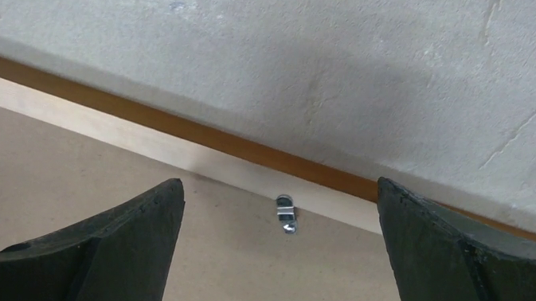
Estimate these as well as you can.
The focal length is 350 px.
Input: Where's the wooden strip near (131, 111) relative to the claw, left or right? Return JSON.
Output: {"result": "left"}
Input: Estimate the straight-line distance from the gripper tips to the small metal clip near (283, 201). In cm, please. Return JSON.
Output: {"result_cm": 1.9}
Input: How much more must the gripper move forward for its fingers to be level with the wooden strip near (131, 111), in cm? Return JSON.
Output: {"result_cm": 3.3}
